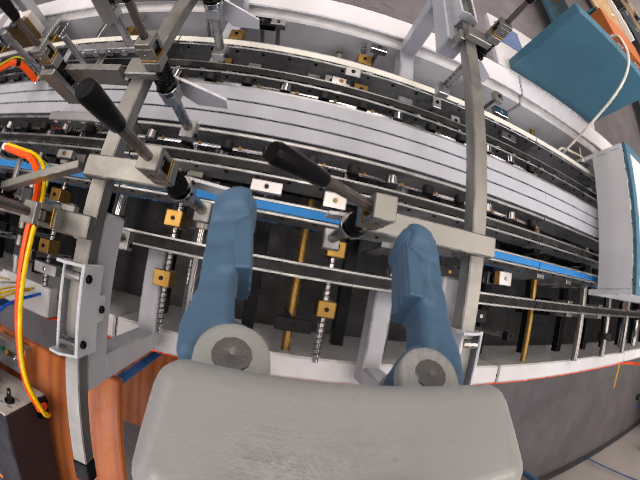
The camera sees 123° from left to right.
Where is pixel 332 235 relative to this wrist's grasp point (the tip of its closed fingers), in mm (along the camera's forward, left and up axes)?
(402, -19, 3)

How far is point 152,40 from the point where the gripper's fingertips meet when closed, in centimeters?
37.3

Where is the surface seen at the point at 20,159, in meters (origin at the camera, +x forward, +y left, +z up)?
(0.466, 0.761, 0.205)

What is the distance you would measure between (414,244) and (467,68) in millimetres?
553

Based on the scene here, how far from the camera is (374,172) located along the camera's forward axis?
28.65 inches

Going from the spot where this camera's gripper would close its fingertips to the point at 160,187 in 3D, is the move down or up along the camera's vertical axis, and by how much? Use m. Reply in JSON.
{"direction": "up", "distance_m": 0.060}

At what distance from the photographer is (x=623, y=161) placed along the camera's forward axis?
67.4cm

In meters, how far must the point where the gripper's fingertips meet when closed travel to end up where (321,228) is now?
0.593

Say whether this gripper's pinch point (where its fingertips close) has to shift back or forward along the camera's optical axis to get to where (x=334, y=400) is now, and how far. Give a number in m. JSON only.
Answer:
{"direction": "back", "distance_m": 0.078}

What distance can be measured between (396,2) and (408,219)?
2.470 metres

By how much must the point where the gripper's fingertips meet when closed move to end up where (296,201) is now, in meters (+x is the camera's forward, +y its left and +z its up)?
(1.071, 0.098, 0.150)

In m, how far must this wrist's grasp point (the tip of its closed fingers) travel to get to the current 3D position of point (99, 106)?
0.182

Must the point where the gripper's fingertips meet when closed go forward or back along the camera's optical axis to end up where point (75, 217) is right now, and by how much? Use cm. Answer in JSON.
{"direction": "forward", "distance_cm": 18.2}

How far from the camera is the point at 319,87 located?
2.419ft

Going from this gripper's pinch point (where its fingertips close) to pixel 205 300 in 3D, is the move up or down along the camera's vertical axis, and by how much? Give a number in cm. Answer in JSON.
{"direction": "down", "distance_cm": 2.1}

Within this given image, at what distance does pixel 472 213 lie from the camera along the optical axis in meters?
0.426

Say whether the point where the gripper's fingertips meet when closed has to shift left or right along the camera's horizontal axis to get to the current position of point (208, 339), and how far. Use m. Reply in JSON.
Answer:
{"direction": "left", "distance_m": 0.029}

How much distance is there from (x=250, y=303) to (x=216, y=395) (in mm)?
920

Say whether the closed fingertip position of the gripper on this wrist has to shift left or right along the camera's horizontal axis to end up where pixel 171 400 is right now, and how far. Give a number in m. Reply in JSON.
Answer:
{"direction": "left", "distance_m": 0.026}

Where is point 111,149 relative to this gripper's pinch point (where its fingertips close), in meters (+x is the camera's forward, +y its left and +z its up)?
(0.219, 0.301, 0.124)
